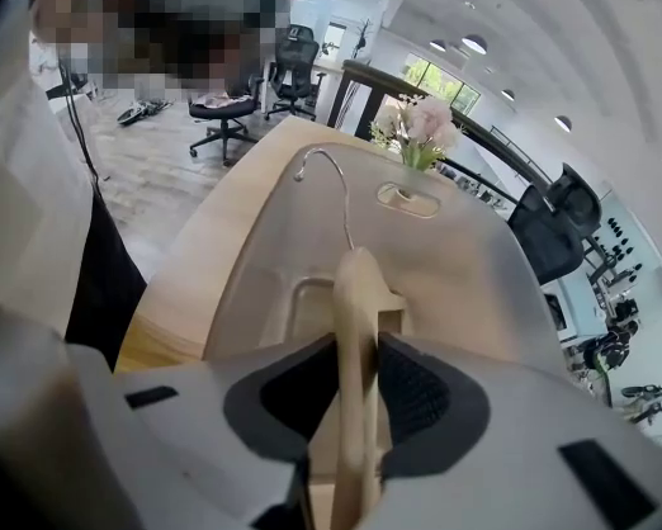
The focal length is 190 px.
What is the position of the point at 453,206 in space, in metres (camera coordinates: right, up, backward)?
(0.133, 0.063, -0.176)

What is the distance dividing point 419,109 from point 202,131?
241.0 cm

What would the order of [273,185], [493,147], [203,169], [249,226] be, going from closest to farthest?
[249,226], [273,185], [493,147], [203,169]

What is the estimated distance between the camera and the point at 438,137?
0.221 metres

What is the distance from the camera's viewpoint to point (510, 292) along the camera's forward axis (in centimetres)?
16.2

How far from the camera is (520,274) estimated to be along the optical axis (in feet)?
0.498

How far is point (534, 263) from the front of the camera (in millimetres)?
528

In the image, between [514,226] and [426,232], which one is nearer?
[426,232]

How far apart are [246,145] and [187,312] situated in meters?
1.966

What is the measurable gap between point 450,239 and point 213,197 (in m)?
0.453

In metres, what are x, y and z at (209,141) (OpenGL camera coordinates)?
(-1.187, 1.114, -1.464)

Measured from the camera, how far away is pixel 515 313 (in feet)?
0.500

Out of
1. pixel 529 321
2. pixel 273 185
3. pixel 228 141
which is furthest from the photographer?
pixel 228 141

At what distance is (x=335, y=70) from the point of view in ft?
4.969

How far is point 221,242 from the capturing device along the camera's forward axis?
337mm

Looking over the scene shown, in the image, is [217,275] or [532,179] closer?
[217,275]

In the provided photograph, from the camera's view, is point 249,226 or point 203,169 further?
point 203,169

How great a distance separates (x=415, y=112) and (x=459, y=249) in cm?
23.1

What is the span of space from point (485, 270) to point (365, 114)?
0.848 metres

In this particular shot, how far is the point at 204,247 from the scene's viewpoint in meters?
0.325

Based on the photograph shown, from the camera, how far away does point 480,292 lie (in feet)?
0.652

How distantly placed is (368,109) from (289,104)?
6.684 ft

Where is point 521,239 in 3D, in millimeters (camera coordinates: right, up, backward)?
(862, 94, -612)
